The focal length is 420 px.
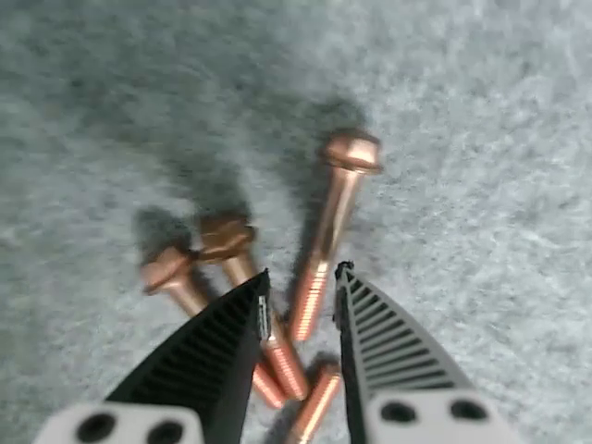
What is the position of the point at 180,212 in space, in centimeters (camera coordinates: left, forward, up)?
(3.9, 13.9, 0.3)

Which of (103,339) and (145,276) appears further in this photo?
(103,339)

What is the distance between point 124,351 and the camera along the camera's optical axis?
155mm

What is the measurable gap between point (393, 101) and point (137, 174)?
84mm

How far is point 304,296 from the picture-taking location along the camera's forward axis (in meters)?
0.14

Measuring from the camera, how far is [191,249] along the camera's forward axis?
14.2cm

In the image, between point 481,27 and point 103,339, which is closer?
point 481,27

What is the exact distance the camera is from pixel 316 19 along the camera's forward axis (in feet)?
0.40

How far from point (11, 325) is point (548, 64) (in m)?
0.20

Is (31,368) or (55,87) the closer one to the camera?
(55,87)

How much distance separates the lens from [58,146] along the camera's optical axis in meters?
0.13

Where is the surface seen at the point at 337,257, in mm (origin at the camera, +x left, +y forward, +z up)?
(-14, 142, -12)

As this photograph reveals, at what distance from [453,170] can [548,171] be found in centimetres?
3.0

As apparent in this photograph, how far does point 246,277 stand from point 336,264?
3.1 cm

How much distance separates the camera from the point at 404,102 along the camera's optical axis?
5.07 inches

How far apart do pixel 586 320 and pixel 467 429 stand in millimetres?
112

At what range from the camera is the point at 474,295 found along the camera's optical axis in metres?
0.15

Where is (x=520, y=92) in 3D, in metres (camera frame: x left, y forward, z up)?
(-0.068, 0.128, 0.039)

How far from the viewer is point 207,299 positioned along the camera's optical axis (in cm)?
14.4

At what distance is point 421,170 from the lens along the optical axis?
13.5cm

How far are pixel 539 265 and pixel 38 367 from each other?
18.5cm
